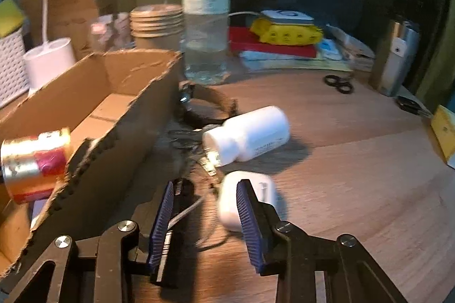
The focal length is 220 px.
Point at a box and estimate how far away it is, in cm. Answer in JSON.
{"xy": [117, 99], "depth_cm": 27.8}
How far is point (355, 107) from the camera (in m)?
0.284
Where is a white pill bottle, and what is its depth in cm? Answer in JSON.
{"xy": [249, 134], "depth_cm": 18.4}
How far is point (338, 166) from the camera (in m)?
0.200
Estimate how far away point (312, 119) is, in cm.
26.1
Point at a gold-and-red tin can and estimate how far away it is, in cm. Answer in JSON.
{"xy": [34, 162], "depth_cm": 12.3}
